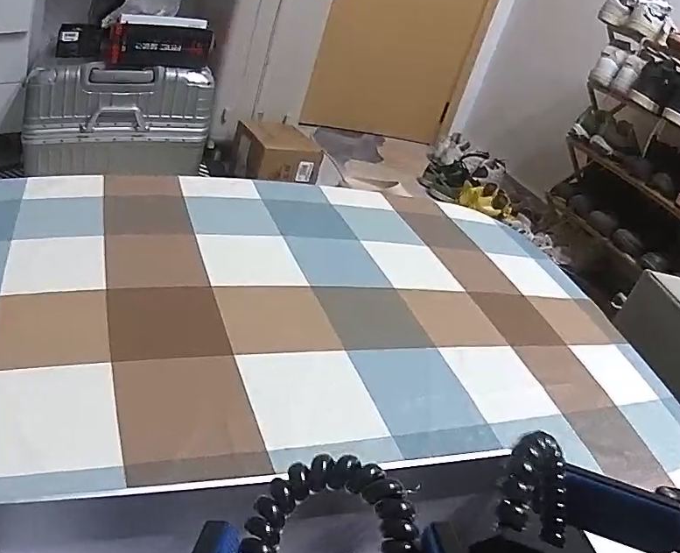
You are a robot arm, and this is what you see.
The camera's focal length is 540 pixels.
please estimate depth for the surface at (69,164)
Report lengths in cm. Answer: 119.2 centimetres.
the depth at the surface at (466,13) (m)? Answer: 2.122 metres.
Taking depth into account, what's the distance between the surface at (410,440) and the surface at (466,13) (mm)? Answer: 2306 millimetres.
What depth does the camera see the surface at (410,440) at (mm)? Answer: 254 millimetres.
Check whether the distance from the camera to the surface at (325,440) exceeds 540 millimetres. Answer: No.
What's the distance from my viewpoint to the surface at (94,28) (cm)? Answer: 119.0 centimetres.
